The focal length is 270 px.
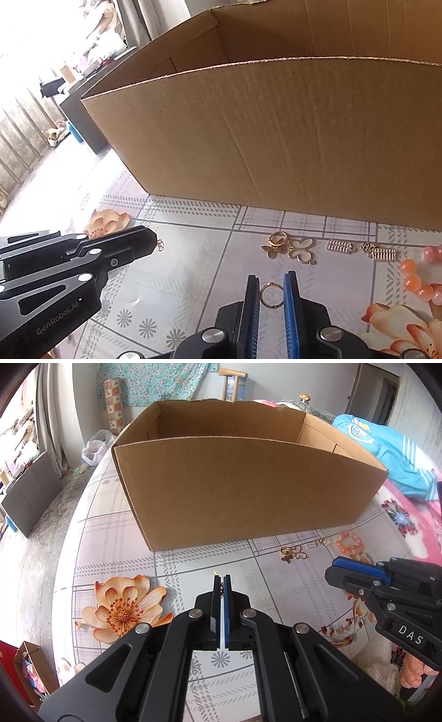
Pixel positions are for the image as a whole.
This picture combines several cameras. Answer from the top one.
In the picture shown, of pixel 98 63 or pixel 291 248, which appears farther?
pixel 98 63

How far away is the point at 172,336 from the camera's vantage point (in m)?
0.154

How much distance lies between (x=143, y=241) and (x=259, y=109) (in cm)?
11.0

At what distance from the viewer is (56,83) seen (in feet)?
5.367

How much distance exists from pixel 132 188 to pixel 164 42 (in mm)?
155

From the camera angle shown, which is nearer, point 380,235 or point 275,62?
point 275,62

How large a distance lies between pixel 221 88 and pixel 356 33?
0.229 metres

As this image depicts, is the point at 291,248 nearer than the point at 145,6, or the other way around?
the point at 291,248

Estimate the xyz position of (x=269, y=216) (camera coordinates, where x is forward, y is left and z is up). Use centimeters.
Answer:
(19.2, -3.4, -2.7)

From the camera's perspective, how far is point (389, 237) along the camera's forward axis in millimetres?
145

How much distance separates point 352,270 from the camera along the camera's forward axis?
141 mm

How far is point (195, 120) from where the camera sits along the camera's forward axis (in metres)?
0.152

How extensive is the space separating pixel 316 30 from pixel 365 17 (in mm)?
61

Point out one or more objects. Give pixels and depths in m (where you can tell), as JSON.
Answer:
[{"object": "curtained window", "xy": [5, 12]}, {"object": "cardboard box", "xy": [329, 136], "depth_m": 0.120}, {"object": "tablecloth", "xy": [192, 278], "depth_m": 0.180}, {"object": "gold ring", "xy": [270, 294]}]

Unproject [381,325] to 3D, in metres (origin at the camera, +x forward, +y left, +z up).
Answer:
(0.112, -0.084, -0.077)

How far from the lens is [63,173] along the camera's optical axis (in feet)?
5.220

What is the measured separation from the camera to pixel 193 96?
0.451ft

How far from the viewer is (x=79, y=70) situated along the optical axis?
147.7 cm
